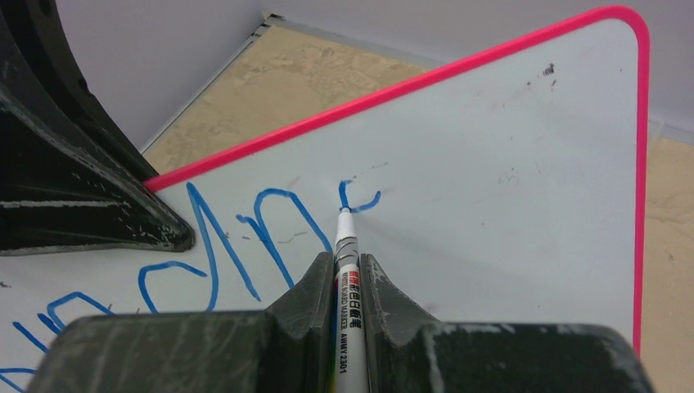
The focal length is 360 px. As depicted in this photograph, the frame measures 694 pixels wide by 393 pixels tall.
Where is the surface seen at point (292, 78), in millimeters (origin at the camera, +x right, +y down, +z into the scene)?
(-101, -204, 585)

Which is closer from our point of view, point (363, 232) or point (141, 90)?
point (363, 232)

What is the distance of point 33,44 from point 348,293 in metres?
0.150

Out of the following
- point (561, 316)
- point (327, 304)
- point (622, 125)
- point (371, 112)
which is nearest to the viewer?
point (327, 304)

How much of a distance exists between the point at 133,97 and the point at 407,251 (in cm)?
57.9

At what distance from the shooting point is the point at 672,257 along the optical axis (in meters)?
0.344

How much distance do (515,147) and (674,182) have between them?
0.328 m

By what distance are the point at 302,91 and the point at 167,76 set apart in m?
0.246

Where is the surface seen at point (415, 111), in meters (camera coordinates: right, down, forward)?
(0.029, -0.042, 0.167)

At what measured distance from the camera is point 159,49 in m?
0.581

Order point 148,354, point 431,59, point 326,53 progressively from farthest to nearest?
point 326,53 > point 431,59 > point 148,354

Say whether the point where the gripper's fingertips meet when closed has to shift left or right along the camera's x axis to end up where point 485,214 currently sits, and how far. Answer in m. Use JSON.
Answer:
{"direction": "right", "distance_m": 0.074}

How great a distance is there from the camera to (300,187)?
0.174 metres

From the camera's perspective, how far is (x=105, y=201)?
0.151 m

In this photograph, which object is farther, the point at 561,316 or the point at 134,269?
the point at 561,316

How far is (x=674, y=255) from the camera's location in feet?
1.132

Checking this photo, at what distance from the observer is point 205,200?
169 mm

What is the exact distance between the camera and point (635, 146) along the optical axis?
0.191m

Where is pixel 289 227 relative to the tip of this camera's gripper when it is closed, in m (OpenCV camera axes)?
(-0.031, -0.013, 0.033)

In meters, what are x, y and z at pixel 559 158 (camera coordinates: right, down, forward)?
(0.109, -0.023, 0.188)

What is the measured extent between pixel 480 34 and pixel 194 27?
476mm

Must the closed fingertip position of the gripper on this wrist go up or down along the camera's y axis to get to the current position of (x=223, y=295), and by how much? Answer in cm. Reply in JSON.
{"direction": "down", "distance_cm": 2.4}

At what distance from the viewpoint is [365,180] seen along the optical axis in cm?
17.7

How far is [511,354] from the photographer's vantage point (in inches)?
1.29

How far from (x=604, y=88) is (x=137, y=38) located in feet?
2.050

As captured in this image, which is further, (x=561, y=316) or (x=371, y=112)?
(x=561, y=316)

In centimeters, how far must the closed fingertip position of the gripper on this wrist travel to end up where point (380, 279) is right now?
4.0
